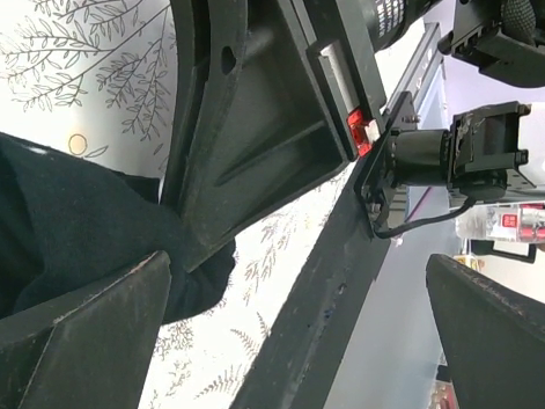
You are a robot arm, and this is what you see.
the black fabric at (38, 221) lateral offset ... left by 0.074 metres
